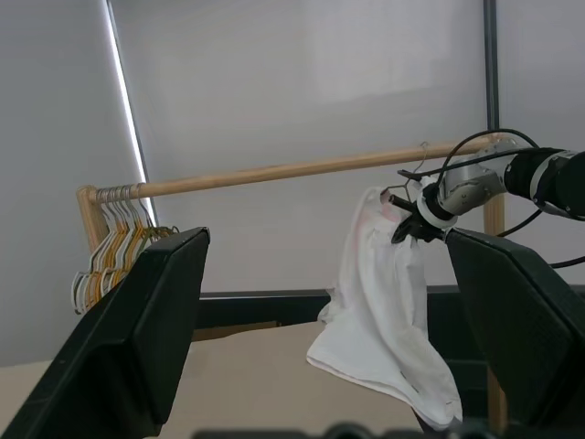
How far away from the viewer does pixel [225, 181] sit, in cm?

70.4

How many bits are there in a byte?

Eight

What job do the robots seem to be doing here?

Hanging up clothes

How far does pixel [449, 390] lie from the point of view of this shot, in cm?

48.1

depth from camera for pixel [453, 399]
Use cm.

47.4

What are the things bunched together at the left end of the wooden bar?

Clothes hangers

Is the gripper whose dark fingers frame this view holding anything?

No, its two dark fingers are open with nothing between them.

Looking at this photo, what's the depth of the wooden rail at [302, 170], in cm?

67.9

